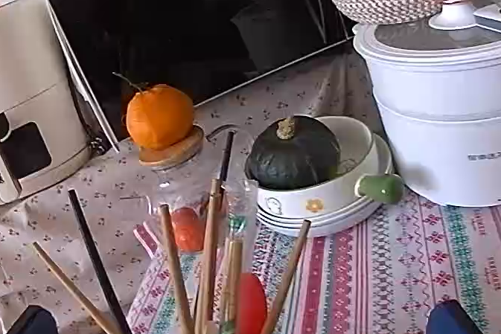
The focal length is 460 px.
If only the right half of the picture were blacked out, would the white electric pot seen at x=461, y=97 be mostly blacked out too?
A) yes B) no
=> A)
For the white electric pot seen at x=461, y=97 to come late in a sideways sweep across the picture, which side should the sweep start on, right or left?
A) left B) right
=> A)
